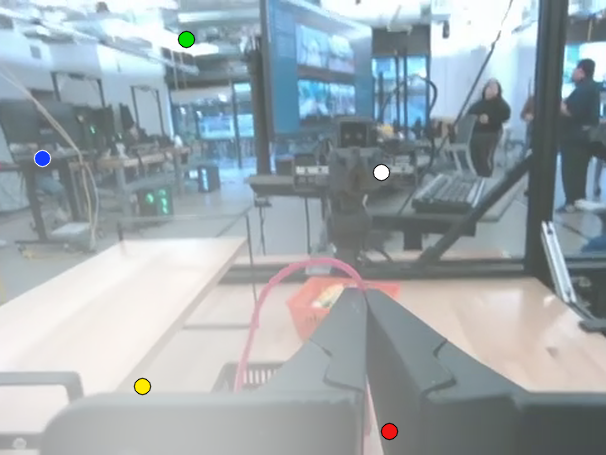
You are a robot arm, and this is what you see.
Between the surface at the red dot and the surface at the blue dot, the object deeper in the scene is the surface at the blue dot.
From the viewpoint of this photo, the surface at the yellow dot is 0.5 meters away.
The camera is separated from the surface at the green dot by 4.5 meters.
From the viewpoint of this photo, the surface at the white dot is 0.6 meters away.
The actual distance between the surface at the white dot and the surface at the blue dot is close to 3.9 meters.
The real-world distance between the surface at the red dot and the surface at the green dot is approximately 5.1 meters.
